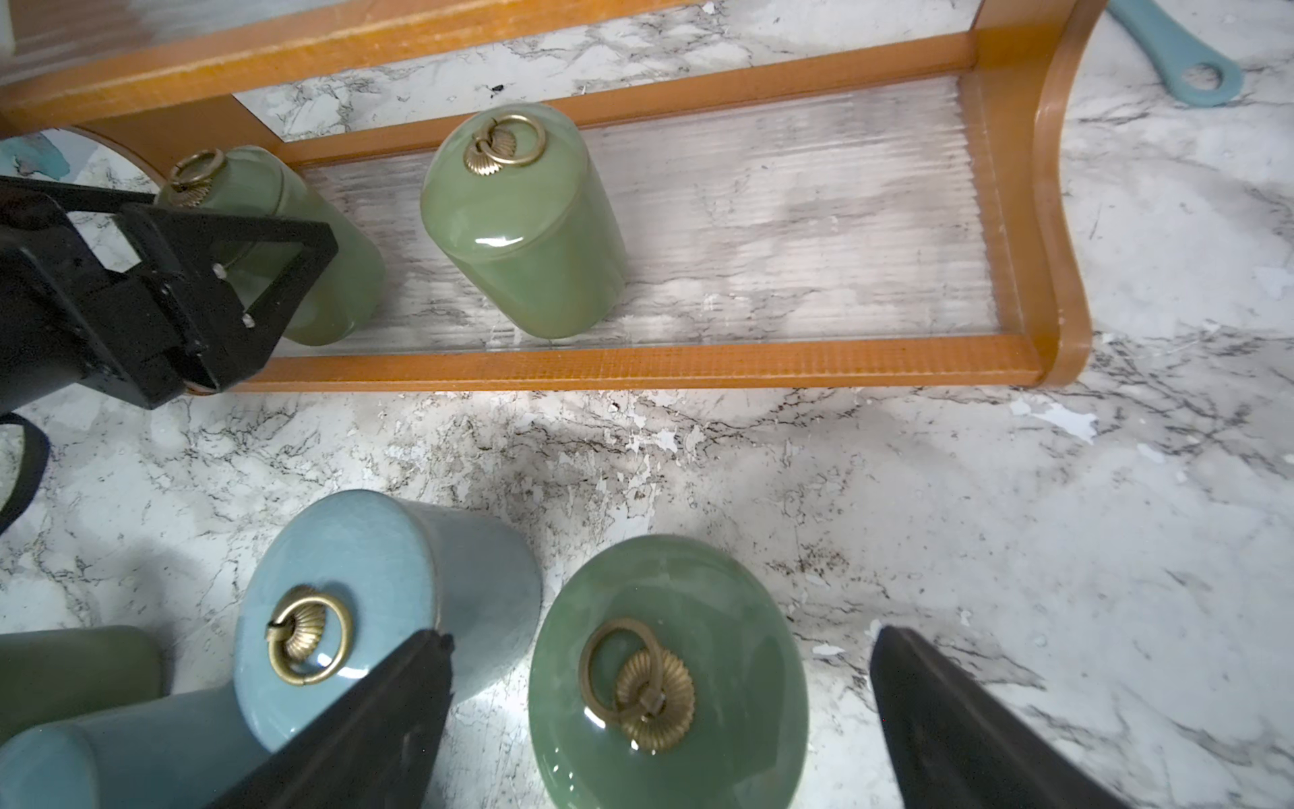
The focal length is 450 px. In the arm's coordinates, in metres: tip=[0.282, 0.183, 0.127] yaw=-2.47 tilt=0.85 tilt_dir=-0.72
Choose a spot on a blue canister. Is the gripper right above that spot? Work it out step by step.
Blue canister: pixel (379, 568)
Going straight down, the gripper lands at: (670, 648)
Error right in the image ≈ -0.093 m
Error up in the image ≈ 0.018 m
Image right, in the arm's axes = (cos(yaw), sin(yaw)) = (cos(-2.47), sin(-2.47)) = (-0.783, -0.622)
Image up, in the arm's axes = (-sin(yaw), cos(yaw)) = (0.622, -0.783)
Move = error right × image right + error up × image up = -0.093 × (-0.783, -0.622) + 0.018 × (0.622, -0.783) = (0.084, 0.044) m
Goal = tip + move = (0.282, 0.183) + (0.084, 0.044) = (0.366, 0.227) m
Length of the move = √(0.084² + 0.044²) = 0.095 m
Lined up (within 0.02 m)? 0.095 ≥ 0.02, so no
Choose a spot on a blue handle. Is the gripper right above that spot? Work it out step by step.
Blue handle: pixel (1175, 52)
Going straight down, the gripper lands at: (670, 648)
Error right in the image ≈ 0.256 m
Error up in the image ≈ 0.260 m
Image right, in the arm's axes = (cos(yaw), sin(yaw)) = (cos(-2.47), sin(-2.47)) = (-0.783, -0.622)
Image up, in the arm's axes = (-sin(yaw), cos(yaw)) = (0.622, -0.783)
Move = error right × image right + error up × image up = 0.256 × (-0.783, -0.622) + 0.260 × (0.622, -0.783) = (-0.039, -0.363) m
Goal = tip + move = (0.282, 0.183) + (-0.039, -0.363) = (0.243, -0.180) m
Length of the move = √((-0.039)² + (-0.363)²) = 0.365 m
Lined up (within 0.02 m)? 0.365 ≥ 0.02, so no
